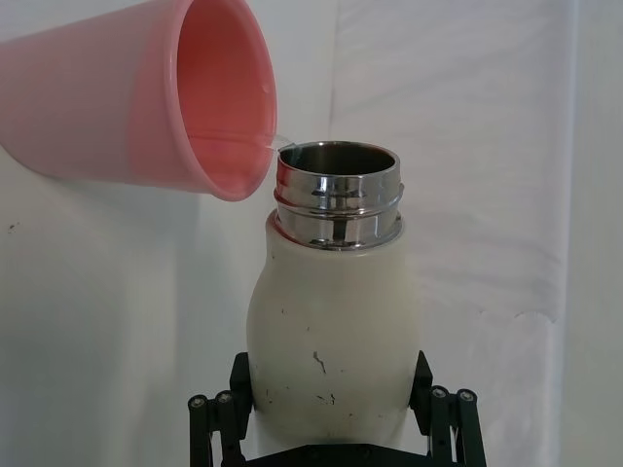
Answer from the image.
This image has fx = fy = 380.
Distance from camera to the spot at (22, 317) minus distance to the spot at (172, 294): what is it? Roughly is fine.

-8 cm

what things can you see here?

a pink cup, a white and silver bottle, black gripper fingers

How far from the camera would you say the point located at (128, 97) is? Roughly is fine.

10 cm

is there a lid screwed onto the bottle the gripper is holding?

no, it's open

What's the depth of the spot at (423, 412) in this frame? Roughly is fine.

15 cm

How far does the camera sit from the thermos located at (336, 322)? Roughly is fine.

12 cm

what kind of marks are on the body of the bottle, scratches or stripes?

scratches

